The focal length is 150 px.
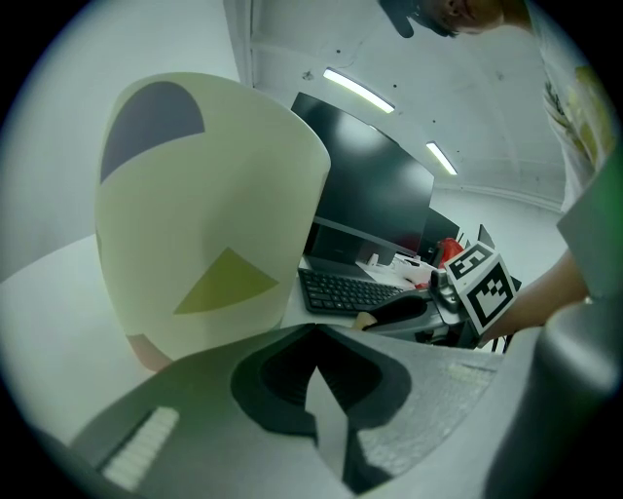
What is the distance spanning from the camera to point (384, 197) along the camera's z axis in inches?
15.02

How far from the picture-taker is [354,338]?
0.077m

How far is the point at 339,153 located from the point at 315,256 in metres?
0.304

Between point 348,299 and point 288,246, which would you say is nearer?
point 288,246

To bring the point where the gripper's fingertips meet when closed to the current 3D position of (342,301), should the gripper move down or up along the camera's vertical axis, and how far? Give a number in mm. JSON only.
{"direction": "down", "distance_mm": 37}

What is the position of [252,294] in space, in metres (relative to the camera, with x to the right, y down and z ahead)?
(-0.030, 0.022, 0.069)

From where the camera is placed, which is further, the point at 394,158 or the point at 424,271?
the point at 424,271

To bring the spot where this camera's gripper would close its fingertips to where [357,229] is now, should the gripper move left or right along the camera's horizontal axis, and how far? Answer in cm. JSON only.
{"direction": "right", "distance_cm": 11.4}

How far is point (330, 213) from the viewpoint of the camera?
35.3cm

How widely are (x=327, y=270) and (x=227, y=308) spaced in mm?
342

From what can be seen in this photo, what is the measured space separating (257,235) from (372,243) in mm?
615

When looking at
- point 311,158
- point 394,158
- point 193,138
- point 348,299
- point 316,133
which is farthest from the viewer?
point 394,158

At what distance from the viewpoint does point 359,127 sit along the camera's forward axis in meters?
0.318

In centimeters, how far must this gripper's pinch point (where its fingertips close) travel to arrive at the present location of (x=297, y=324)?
9.4

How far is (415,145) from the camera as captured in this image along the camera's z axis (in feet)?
8.228

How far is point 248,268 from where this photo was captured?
0.204ft

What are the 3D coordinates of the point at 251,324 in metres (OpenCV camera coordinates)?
(-0.035, 0.042, 0.076)

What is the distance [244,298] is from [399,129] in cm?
384.4

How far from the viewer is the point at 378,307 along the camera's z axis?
21.0cm

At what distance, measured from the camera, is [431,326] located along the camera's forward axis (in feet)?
0.406

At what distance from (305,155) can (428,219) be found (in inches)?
46.16

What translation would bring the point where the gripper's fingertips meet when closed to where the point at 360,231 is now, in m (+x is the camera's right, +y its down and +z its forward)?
(0.123, -0.106, 0.276)

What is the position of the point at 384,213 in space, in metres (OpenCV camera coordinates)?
(0.210, -0.108, 0.394)

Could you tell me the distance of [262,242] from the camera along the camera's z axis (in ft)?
0.204

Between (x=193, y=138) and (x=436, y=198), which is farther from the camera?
(x=436, y=198)

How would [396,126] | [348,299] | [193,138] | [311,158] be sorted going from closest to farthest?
[193,138] → [311,158] → [348,299] → [396,126]

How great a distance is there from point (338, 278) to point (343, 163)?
0.283 metres
